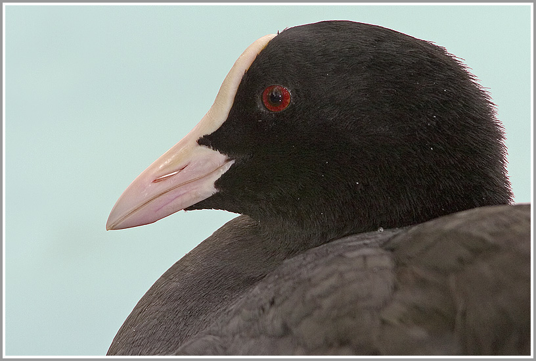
**Camera distance of the bird? Answer in a sentence.**
The camera is separated from the bird by 18.1 centimetres.

**Quick one: the spot at (452, 227) nearer the lens than the spot at (256, 206)? Reply YES or NO.**
YES

**how far between the bird at (339, 208) and the spot at (452, 227)
Answer in a sentence.**
Between the bird at (339, 208) and the spot at (452, 227), the distance is 2.7 centimetres.

**Let me know the depth of the spot at (241, 134). Answer in a sentence.**
The distance from the camera to the spot at (241, 134) is 18.3 centimetres.

